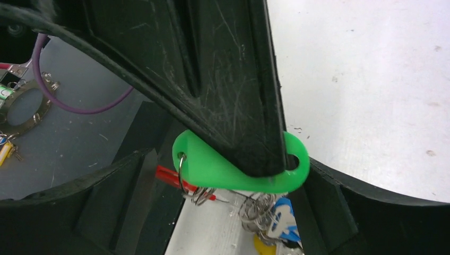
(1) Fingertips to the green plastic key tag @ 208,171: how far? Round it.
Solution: Roughly 7 centimetres.
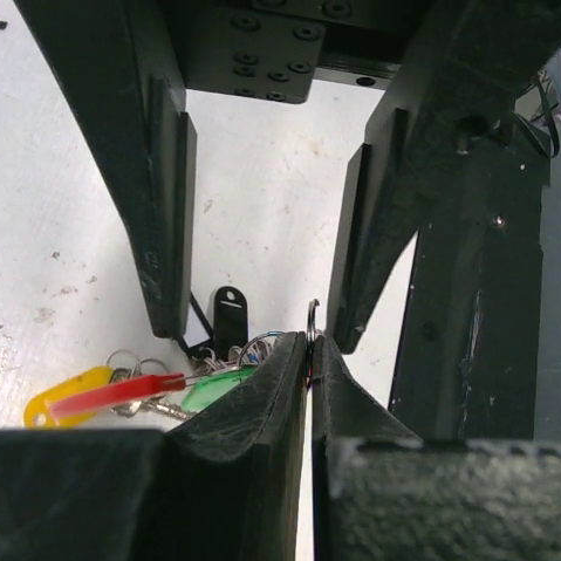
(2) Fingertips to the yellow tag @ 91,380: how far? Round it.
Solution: Roughly 17 centimetres.
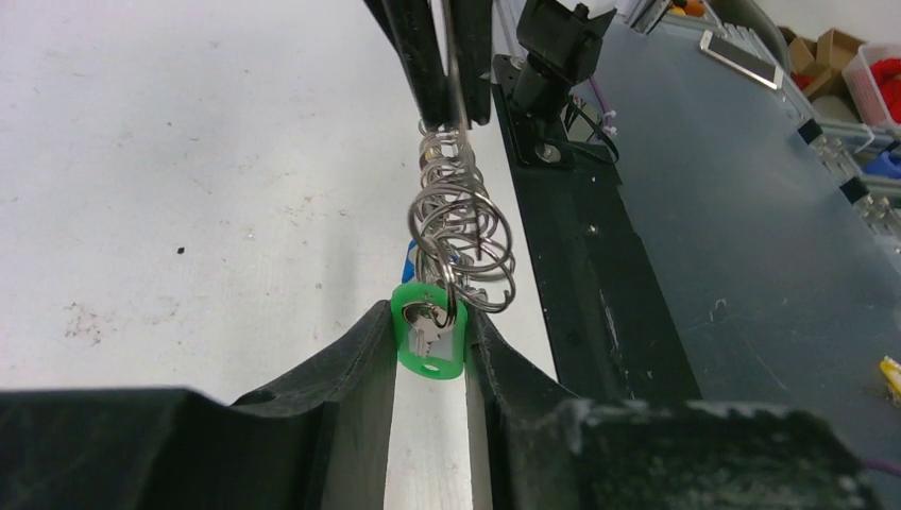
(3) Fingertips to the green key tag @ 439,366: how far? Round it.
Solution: Roughly 2 centimetres.
